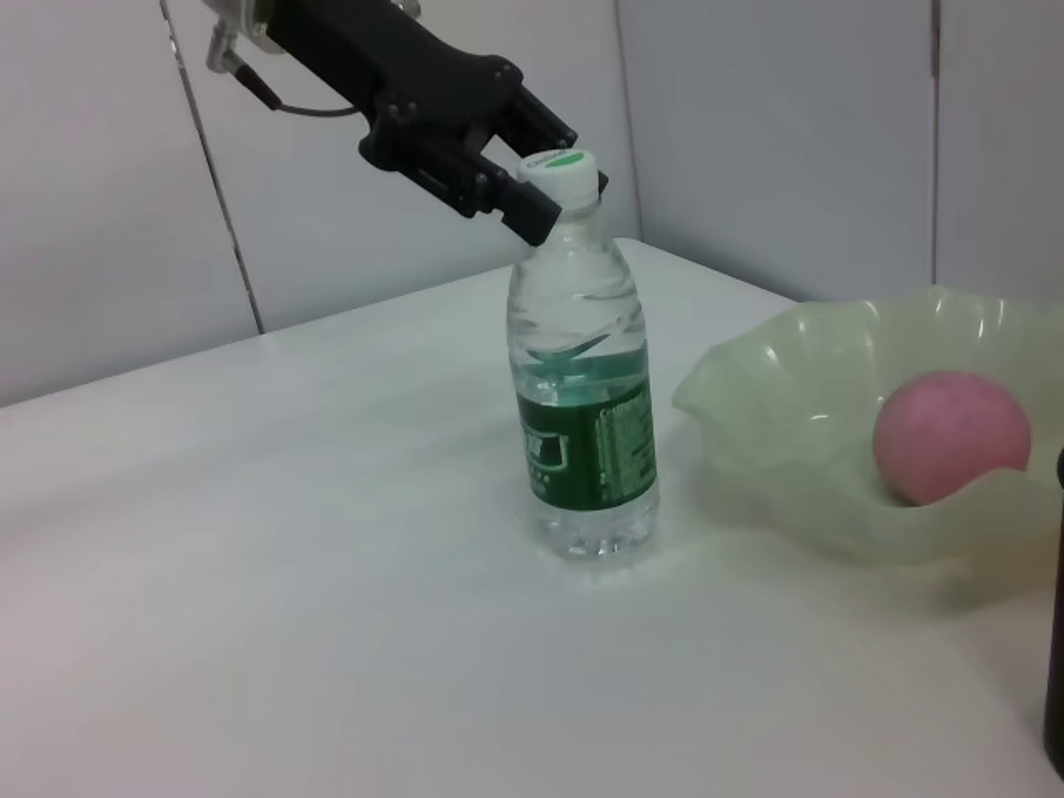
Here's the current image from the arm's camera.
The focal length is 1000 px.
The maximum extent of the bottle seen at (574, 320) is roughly 19 centimeters.
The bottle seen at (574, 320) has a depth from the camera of 43 centimeters.
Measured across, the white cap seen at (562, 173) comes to 3 centimeters.
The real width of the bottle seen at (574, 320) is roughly 6 centimeters.
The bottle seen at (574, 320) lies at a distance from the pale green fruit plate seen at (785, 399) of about 17 centimeters.
